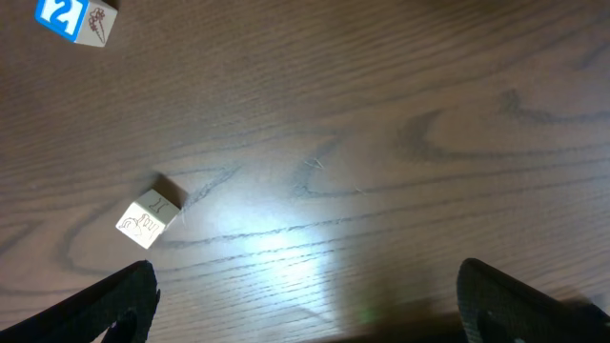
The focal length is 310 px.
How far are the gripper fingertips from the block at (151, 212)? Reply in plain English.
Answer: The block at (151, 212) is located 18.4 cm from the end effector's fingertips.
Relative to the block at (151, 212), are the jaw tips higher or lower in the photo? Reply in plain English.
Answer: The jaw tips are lower in the photo.
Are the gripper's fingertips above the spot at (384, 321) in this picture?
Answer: Yes.
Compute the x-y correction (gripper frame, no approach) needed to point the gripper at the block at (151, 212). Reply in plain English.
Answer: To line the gripper up with the block at (151, 212) in its own frame, it should move 11.8 cm to the left and 5.8 cm down.
